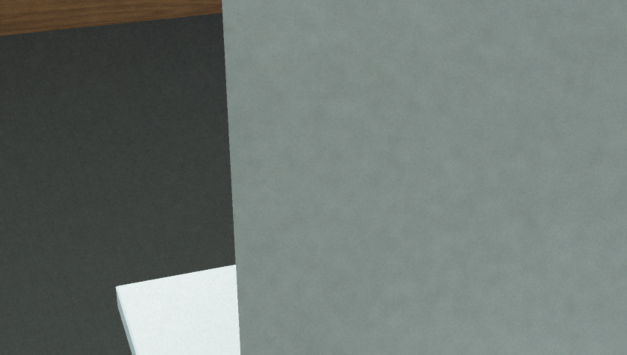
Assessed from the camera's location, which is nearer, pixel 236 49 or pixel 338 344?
pixel 236 49

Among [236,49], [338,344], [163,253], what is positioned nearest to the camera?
[236,49]

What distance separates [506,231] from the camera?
72.8cm

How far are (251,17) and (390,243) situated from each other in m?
0.170

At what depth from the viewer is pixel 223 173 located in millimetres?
3215

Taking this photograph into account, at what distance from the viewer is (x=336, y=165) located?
0.733 meters

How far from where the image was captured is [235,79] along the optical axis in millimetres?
721

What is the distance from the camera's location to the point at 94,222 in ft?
9.824

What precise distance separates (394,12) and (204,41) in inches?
134.43

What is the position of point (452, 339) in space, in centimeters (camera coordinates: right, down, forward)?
(9.2, 10.6, 77.6)

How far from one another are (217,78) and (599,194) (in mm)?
3125

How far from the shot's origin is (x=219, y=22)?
4193 mm

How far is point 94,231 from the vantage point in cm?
296.0

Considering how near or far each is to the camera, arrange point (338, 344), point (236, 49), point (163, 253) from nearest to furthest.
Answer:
1. point (236, 49)
2. point (338, 344)
3. point (163, 253)

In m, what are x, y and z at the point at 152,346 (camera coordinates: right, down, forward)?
(-0.159, 0.167, 1.163)

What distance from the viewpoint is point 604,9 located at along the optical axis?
647 millimetres

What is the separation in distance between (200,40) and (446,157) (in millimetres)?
3401

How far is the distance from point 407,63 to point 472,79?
38 millimetres

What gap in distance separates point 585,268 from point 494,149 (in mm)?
97

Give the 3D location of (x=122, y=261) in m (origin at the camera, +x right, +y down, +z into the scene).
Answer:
(-0.460, 0.202, 2.836)

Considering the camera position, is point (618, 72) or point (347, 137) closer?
point (618, 72)

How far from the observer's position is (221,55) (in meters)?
3.929

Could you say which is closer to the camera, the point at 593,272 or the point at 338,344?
the point at 593,272
